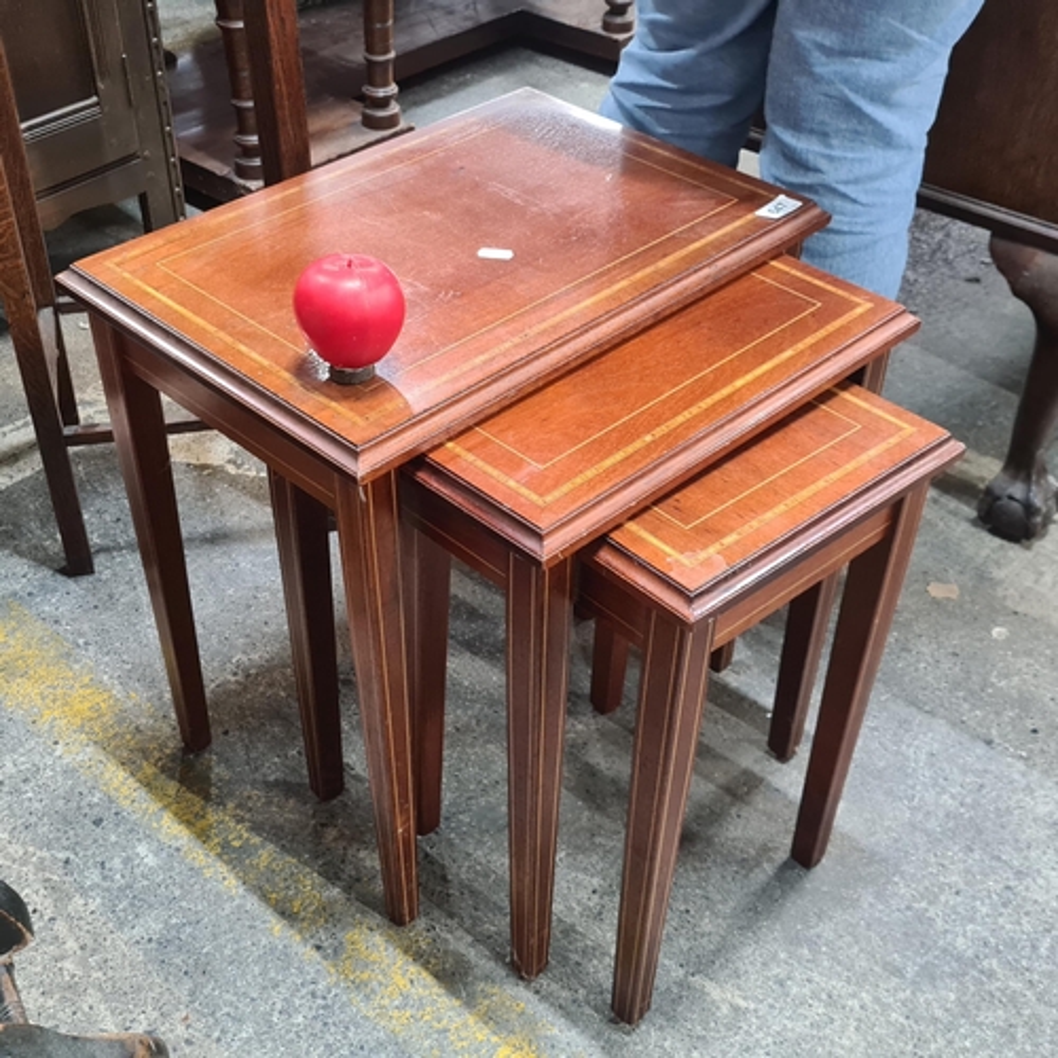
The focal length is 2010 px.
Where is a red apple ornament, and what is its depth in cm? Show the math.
Position in the image: (350, 312)
Opposite edges: (339, 254), (360, 381)
Apparent size = √((360 - 339)² + (381 - 254)²) = 129 px
Physical size ≈ 9.3 cm
Depth = focal length · physical size / apparent size = 2010 · 9.3 / 129 = 144.9 cm
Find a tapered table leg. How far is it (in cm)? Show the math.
Position in the image: (379, 678)
Opposite edges: (367, 483), (400, 923)
Apparent size = √((400 - 367)² + (923 - 483)²) = 441 px
Physical size ≈ 34.6 cm
Depth = focal length · physical size / apparent size = 2010 · 34.6 / 441 = 157.7 cm
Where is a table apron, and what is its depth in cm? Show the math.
Position in the image: (233, 422)
Opposite edges: (115, 337), (335, 489)
Apparent size = √((335 - 115)² + (489 - 337)²) = 267 px
Physical size ≈ 21.0 cm
Depth = focal length · physical size / apparent size = 2010 · 21.0 / 267 = 158.1 cm
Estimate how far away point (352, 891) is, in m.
1.860
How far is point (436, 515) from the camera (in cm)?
152.3
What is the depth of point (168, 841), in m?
1.898
